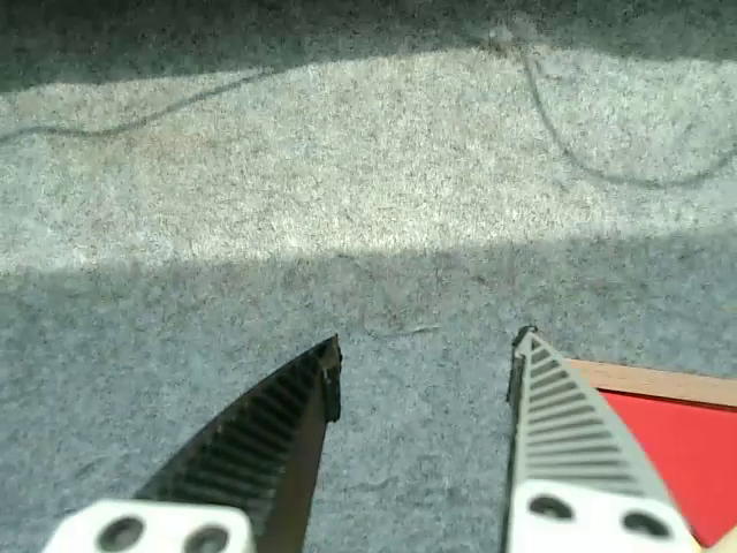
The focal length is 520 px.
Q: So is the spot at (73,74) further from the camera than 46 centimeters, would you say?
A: nope
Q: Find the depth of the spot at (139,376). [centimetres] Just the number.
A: 20.7
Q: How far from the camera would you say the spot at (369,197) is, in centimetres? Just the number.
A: 21.8
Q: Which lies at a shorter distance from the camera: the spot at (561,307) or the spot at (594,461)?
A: spot at (594,461)
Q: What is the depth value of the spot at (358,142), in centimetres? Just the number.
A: 22.2
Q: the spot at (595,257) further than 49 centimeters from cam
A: nope
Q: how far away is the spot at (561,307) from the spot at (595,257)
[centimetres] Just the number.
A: 2.5
